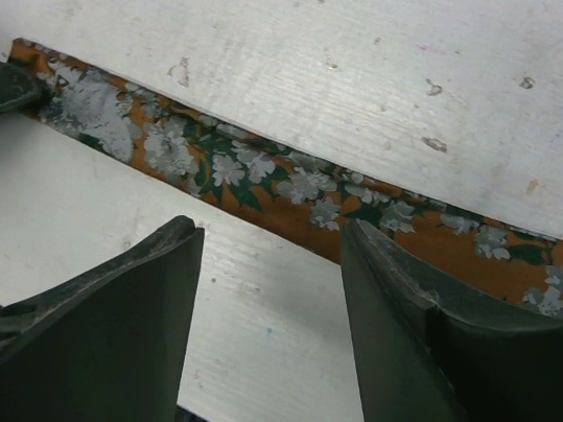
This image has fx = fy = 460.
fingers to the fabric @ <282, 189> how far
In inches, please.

Straight-line range from the fingertips to the fabric @ <282, 189>: 2.1 inches.

